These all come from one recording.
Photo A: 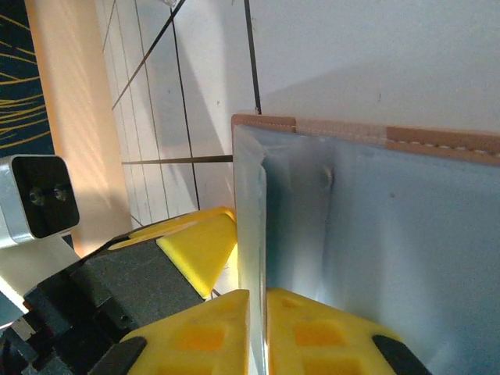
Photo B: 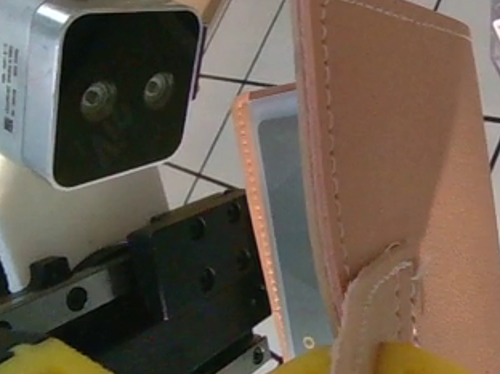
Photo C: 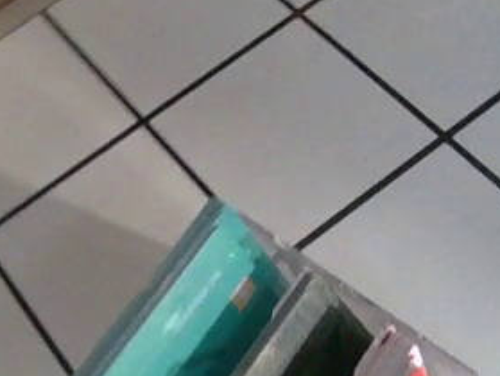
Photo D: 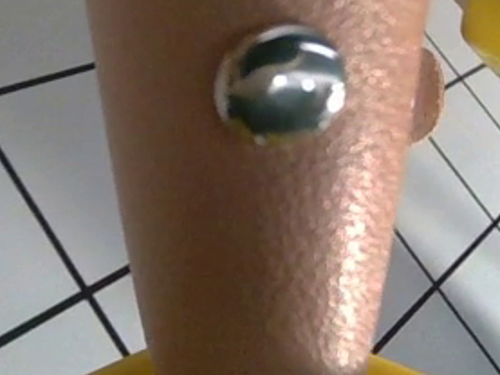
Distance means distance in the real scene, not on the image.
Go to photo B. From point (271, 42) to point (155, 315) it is 470 mm.
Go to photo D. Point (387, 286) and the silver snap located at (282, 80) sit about 385 mm from each other.
